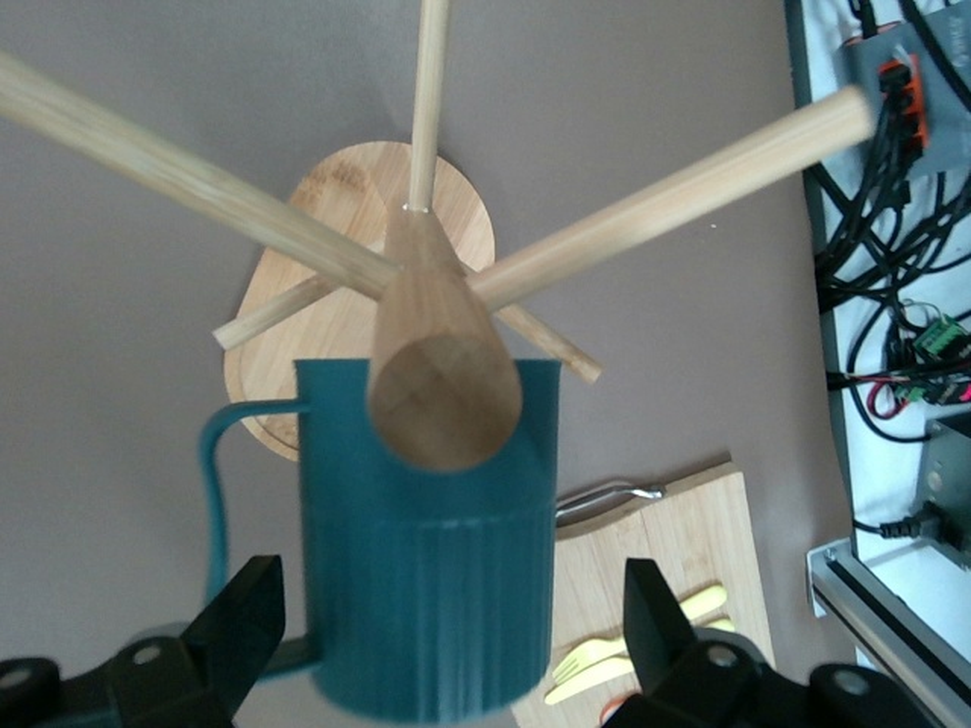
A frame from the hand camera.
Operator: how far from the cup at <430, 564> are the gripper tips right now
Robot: 0.049 m.
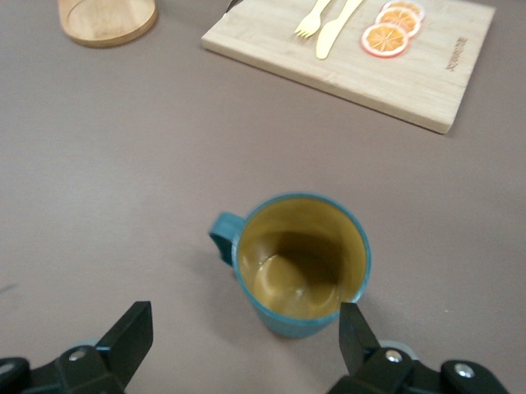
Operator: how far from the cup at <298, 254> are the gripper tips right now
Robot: 0.126 m.
